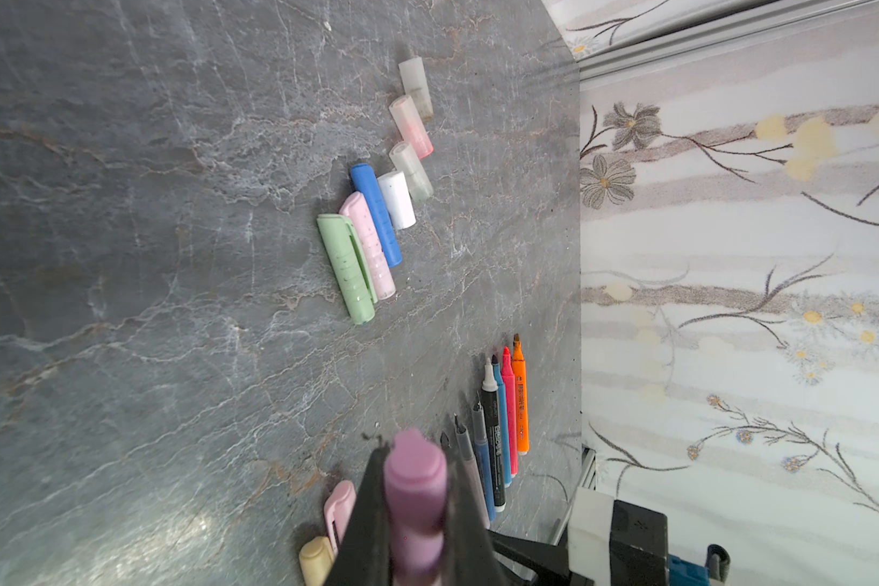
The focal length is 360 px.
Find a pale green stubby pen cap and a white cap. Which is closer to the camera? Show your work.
Pale green stubby pen cap: pixel (339, 235), depth ≈ 17.8 cm
White cap: pixel (393, 181), depth ≈ 21.0 cm
Comparison: 17.8 < 21.0
Closer: pale green stubby pen cap
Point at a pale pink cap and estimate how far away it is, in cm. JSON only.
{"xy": [404, 109], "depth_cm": 22.2}
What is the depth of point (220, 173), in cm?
14.2
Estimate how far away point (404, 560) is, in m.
0.07
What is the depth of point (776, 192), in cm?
57.3
